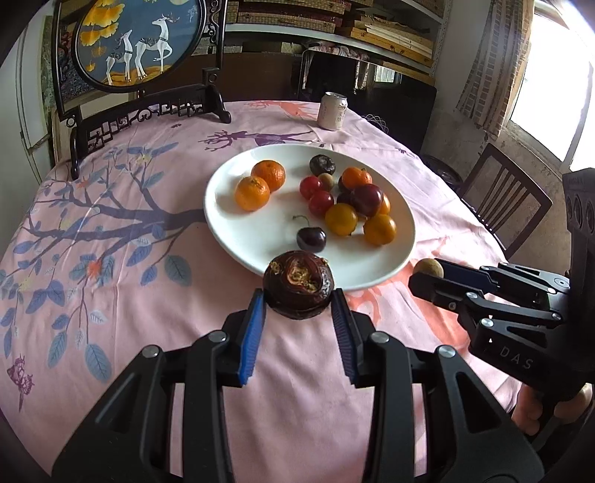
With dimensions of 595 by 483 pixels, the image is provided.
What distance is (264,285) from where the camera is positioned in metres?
0.119

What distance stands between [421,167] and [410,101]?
110.6cm

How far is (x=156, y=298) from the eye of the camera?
17.6cm

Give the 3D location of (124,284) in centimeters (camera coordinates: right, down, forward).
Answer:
(-17.3, 4.8, 17.6)

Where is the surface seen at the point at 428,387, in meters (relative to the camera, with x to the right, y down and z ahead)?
(0.048, 0.056, 0.060)

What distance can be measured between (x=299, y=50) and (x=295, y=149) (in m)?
1.140

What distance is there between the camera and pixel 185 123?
446 millimetres

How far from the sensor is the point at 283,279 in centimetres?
11.6

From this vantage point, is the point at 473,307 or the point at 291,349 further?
the point at 291,349

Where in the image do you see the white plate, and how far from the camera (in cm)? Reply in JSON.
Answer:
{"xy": [238, 238], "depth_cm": 22.6}

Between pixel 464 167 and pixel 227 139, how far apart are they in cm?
151.1

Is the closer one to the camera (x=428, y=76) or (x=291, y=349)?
(x=291, y=349)

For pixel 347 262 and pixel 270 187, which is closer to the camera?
pixel 347 262

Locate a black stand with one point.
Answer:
(140, 41)

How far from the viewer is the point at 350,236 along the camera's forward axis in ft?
0.857

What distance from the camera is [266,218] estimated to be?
10.26 inches

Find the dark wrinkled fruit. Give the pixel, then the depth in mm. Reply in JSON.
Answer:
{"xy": [298, 284], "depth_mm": 115}

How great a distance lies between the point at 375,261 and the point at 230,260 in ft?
0.501

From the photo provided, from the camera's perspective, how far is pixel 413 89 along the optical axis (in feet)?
3.599

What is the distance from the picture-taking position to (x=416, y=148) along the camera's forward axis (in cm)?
139.5
